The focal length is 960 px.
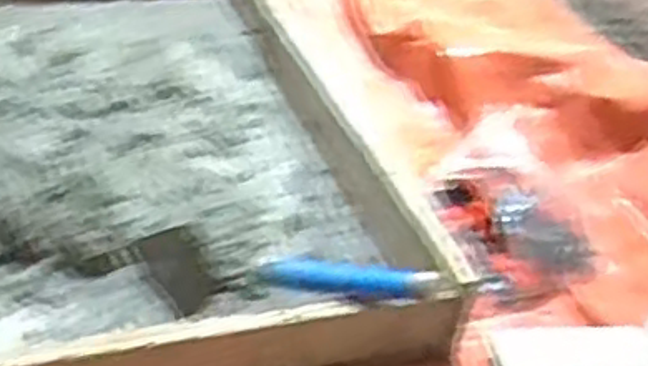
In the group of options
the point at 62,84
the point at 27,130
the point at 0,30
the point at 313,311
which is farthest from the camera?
the point at 0,30

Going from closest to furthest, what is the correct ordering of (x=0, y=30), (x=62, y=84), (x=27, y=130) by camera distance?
(x=27, y=130) < (x=62, y=84) < (x=0, y=30)

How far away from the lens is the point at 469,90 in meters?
1.282

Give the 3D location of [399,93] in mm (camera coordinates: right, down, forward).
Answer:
(102, -121, 1307)

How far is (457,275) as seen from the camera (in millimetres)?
902

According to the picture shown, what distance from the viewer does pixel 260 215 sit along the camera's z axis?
105.1 cm

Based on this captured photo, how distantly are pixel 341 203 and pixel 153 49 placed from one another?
1.255 ft

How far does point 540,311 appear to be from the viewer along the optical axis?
101.7 centimetres

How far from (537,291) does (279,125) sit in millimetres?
378

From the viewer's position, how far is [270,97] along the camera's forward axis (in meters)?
1.250

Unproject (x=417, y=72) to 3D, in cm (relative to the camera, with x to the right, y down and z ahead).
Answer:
(12.9, -15.2, 132.4)

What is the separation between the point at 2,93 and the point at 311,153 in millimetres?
371

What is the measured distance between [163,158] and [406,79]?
413 millimetres

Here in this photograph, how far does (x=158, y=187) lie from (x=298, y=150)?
0.202 metres

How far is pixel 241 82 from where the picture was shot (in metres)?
1.269

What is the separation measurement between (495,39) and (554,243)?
362 millimetres

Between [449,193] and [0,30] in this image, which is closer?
[449,193]

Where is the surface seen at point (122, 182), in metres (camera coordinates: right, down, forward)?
(-0.215, -0.001, 1.007)

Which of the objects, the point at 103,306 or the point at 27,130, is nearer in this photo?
the point at 103,306

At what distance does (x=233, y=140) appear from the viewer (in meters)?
1.160

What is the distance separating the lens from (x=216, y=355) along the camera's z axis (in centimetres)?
89.2

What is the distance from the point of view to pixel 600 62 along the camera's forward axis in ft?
4.100

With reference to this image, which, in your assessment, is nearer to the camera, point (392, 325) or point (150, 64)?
point (392, 325)
